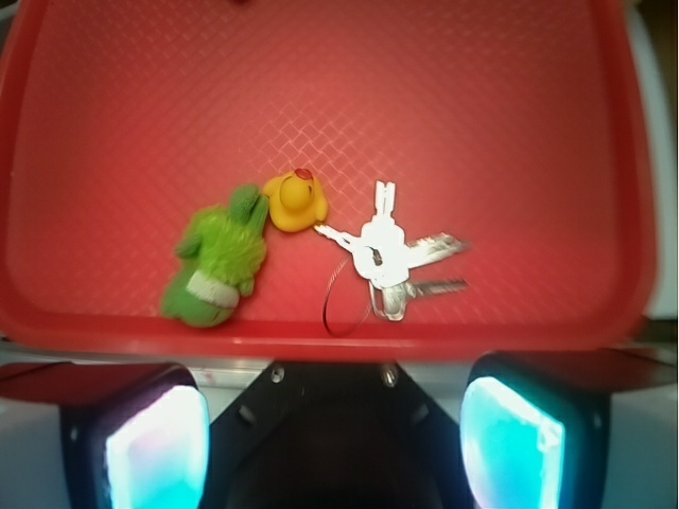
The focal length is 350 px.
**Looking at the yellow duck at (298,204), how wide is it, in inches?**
Just about 1.2 in.

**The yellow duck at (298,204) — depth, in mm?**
That's 178 mm.

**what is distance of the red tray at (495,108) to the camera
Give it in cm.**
It's 20.4 cm away.

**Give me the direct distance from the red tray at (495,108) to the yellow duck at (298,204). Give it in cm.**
That's roughly 13.4 cm.

